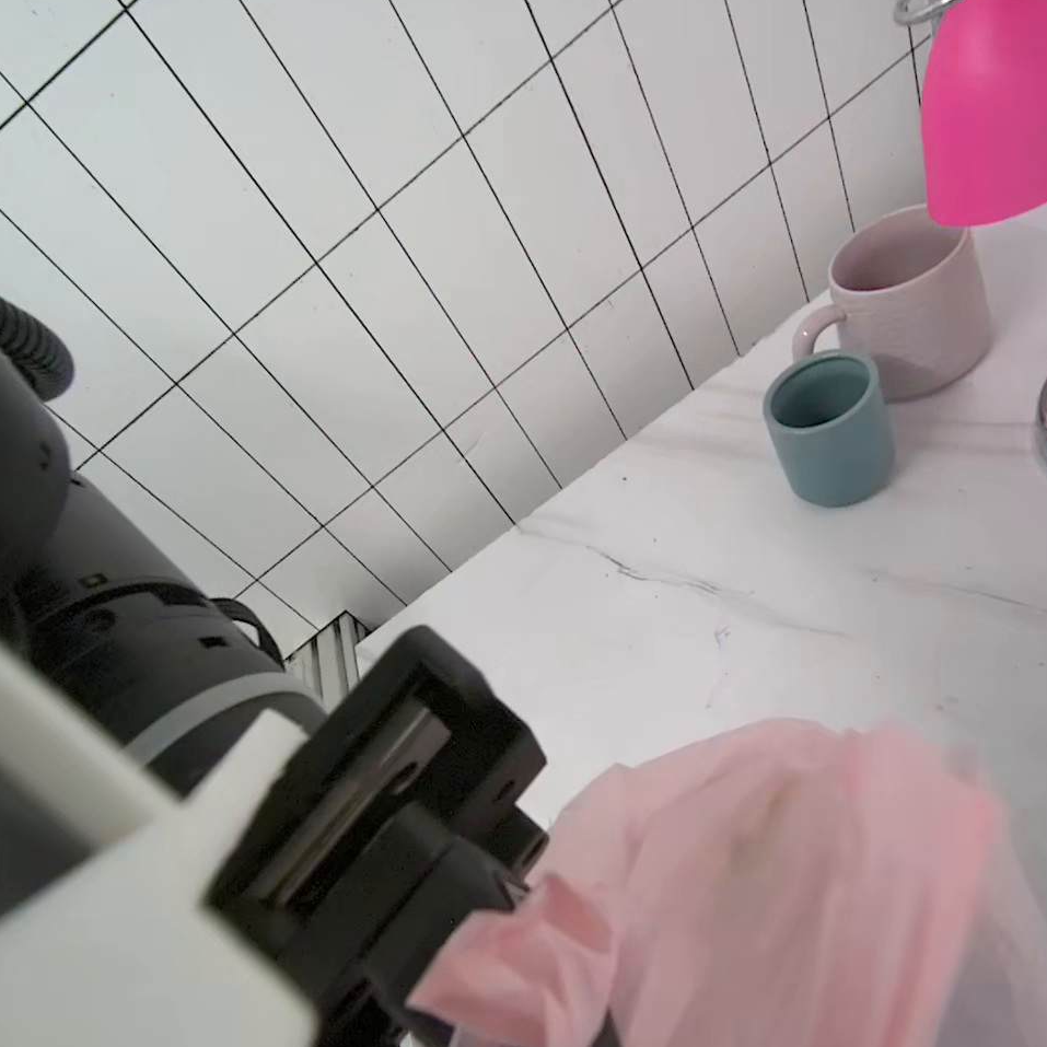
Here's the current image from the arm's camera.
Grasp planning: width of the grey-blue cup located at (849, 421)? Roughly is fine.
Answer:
approx. 7 cm
